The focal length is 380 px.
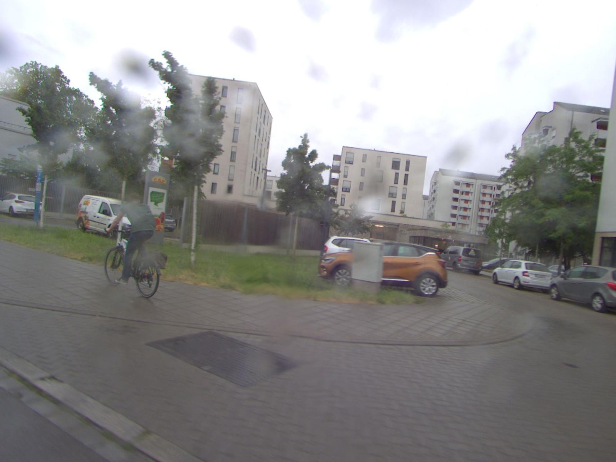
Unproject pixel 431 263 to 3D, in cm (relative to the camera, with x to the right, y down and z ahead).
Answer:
(383, 96, 1149)

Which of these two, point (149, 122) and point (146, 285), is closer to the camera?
point (146, 285)

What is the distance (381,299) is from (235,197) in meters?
52.1

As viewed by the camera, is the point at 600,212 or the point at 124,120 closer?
the point at 124,120

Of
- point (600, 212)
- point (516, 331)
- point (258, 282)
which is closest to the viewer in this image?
point (516, 331)

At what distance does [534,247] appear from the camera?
27237 millimetres

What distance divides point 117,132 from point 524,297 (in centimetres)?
1612

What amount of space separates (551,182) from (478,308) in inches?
660

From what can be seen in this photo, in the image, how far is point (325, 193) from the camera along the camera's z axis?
97.3 feet

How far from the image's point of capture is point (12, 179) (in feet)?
92.8

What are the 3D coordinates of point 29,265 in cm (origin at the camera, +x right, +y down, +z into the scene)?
(-618, 73, 890)

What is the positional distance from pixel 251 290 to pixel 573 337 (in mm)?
6767

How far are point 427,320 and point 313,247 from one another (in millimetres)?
20102

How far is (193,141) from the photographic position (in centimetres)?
1014

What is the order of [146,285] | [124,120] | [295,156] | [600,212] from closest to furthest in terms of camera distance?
[146,285]
[124,120]
[295,156]
[600,212]

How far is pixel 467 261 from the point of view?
26561 mm

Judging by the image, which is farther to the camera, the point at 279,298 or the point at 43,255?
the point at 43,255

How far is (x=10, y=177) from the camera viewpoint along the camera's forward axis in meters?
28.1

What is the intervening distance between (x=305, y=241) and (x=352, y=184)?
54397 millimetres

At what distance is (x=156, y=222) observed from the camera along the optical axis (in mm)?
6686

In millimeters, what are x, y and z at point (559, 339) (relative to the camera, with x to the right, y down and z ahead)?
(4869, 2020, 7001)

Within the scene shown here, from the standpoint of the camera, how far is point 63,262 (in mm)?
9717

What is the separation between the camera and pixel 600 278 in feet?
42.0
